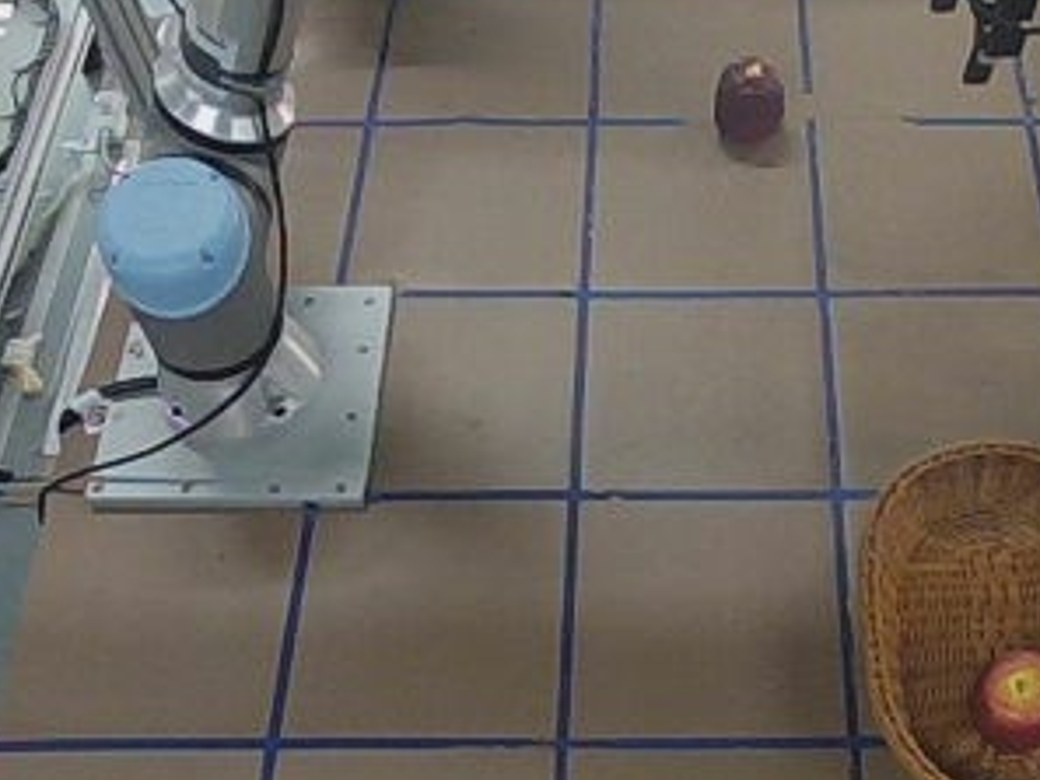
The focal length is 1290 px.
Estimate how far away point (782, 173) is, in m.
1.385
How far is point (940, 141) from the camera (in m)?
1.407
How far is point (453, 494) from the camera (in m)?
1.188
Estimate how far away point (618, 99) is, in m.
1.441
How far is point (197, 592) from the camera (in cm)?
113.7
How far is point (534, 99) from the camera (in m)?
1.439
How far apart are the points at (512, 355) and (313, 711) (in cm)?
40.1
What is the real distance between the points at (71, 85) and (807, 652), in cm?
207.5
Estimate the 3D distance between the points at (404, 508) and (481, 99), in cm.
53.6
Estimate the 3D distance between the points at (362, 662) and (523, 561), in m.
0.164
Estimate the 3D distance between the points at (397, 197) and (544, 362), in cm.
27.5
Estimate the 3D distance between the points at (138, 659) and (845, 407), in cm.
67.2
